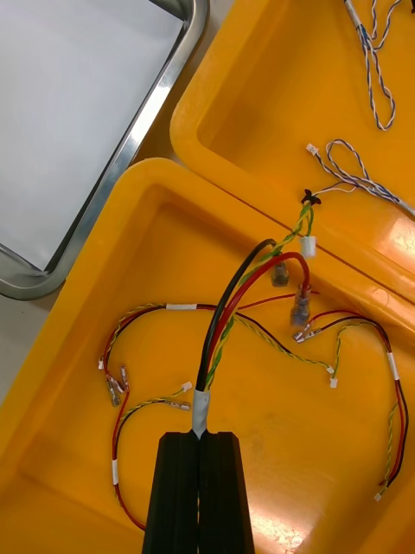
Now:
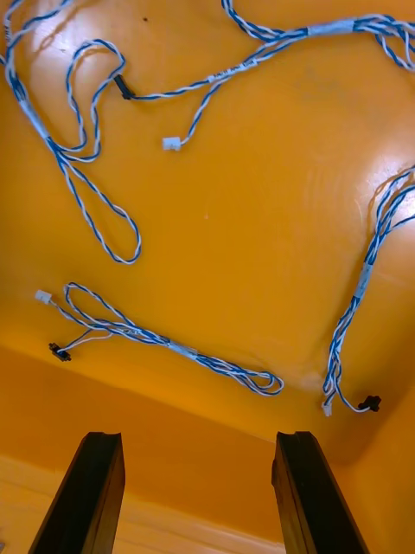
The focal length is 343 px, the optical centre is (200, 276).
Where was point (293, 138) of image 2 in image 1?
out of view
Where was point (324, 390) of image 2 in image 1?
out of view
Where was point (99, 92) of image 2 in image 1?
[395, 5]
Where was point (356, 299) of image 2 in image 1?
out of view
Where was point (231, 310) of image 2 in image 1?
out of view
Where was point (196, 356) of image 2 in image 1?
out of view
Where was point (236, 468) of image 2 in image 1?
out of view
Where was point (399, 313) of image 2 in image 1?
out of view
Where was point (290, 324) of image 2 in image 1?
out of view
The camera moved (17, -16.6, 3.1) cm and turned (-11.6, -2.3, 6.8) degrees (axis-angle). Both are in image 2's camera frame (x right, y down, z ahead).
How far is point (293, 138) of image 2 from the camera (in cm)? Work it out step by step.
In image 1: out of view, so can't triangulate
Depth by eye ≈ 16.6 cm
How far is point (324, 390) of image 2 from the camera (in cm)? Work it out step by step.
In image 1: out of view, so can't triangulate
Depth by eye ≈ 21.3 cm
